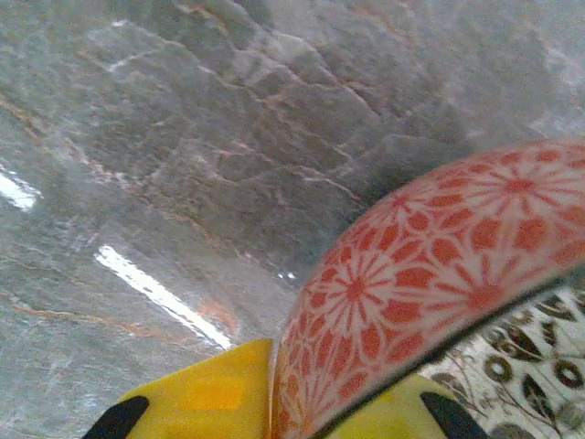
the pinkish bowl at (439, 256) distance from lens (cm):
5.3
proximity winner the surface at (553, 303) vs the surface at (320, 66):
surface at (320, 66)
line length the surface at (229, 394) to the pinkish bowl at (439, 256) (cm):
4.8
closer one (the surface at (238, 223), the surface at (363, 368)):
surface at (363, 368)
depth to the surface at (229, 394) (cm):
7.0
camera range to the surface at (447, 95) (cm):
9.5
range to the surface at (493, 118) (cm):
10.2
